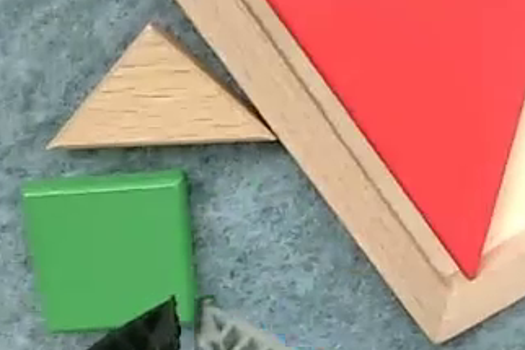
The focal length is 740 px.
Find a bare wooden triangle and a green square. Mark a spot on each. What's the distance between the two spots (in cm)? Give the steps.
Bare wooden triangle: pixel (160, 100), depth ≈ 14.9 cm
Green square: pixel (108, 249), depth ≈ 16.2 cm
Difference in the image plane ≈ 3.3 cm
Depth difference = 16.2 - 14.9 = 1.3 cm
Straight-line distance = sqrt(difference in the image plane^2 + depth difference^2) = sqrt(3.3^2 + 1.3^2) = 3.5 cm
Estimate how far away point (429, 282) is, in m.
0.162
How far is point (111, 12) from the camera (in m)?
0.153
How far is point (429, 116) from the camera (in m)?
0.149
